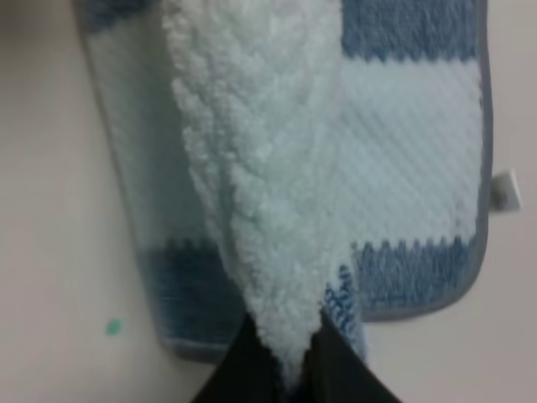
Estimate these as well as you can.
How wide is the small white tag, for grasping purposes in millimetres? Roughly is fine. 12 mm
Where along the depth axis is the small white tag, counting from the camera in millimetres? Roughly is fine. 246 mm
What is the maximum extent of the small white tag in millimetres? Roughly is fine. 19 mm
